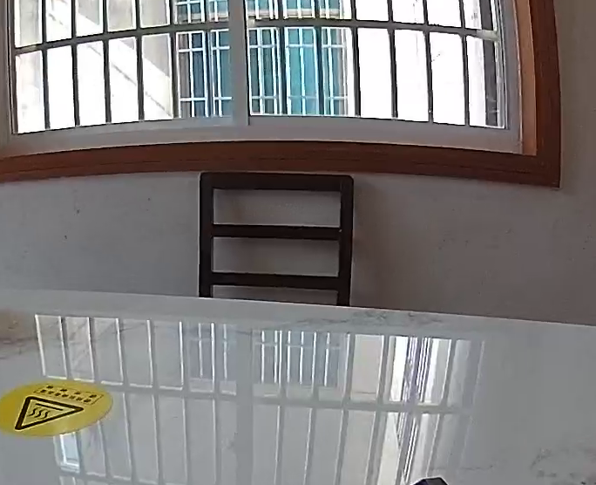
**Less than 60 centimetres between the lens and point <565, 146>? Return a boolean.**
False

**distance from point <426, 158> to point <17, 229> (cm)? Reply in plain English.**
About 100 centimetres apart.

**Point <105, 18> or point <426, 158>, farther from camera? Reply in plain English.**
That would be point <105, 18>.

**What's the camera's distance to point <199, 289> (cm)? Reply in plain English.**
The depth is 118 centimetres.

**I'm checking: point <413, 214> further than 48 centimetres from the camera? Return a boolean.**
True

**I want to know how far point <496, 221> is from the camera. Report lengths in cm. Reply in plain English.**
About 117 centimetres.

**Is the gap between the camera and point <17, 229> smaller than 90 centimetres? Return a boolean.**
False

